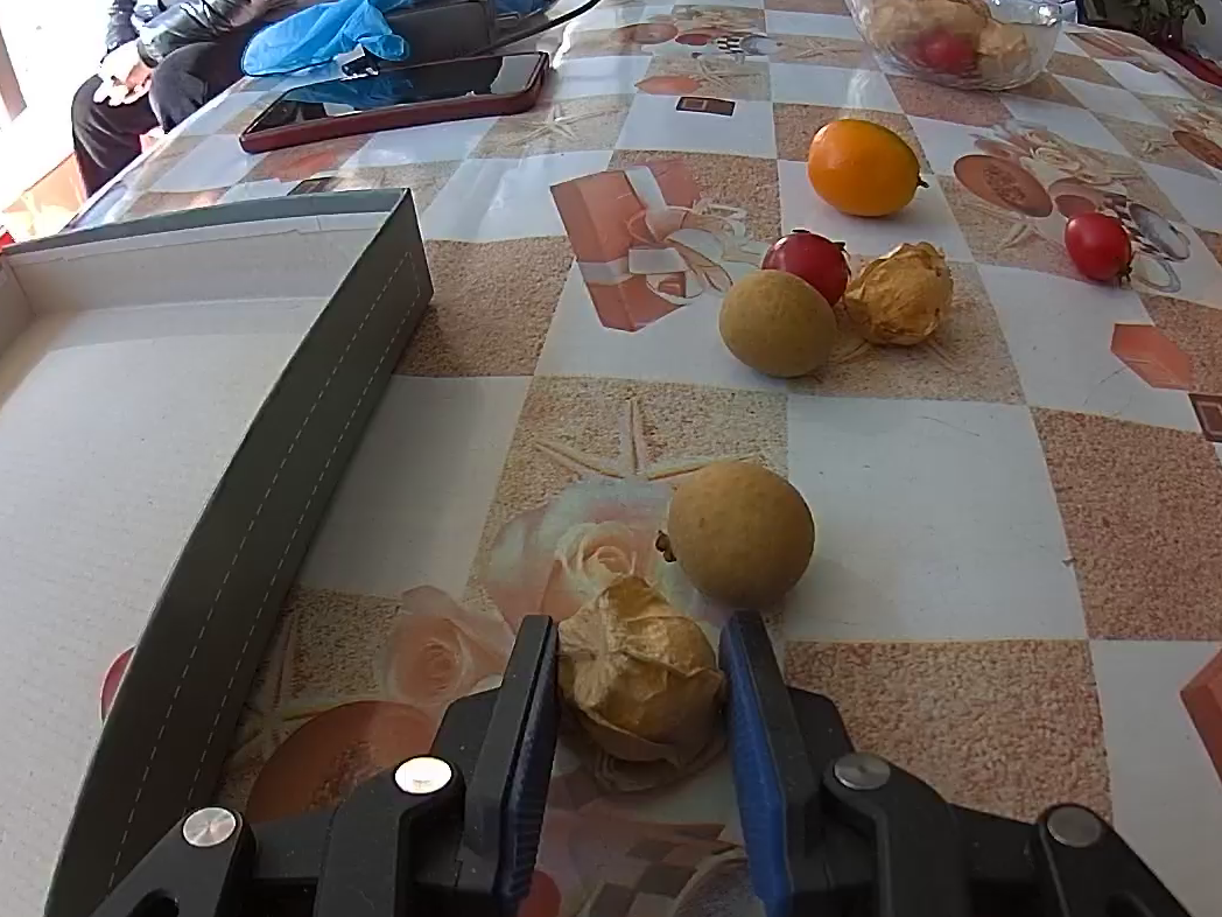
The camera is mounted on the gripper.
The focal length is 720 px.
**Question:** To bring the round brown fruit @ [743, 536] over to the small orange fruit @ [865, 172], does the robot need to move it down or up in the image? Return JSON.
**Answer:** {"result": "up"}

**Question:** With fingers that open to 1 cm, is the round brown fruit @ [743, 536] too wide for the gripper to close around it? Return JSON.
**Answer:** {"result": true}

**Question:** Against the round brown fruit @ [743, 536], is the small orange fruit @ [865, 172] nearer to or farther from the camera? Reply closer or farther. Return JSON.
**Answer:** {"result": "farther"}

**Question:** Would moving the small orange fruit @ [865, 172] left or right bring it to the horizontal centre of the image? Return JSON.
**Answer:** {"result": "left"}

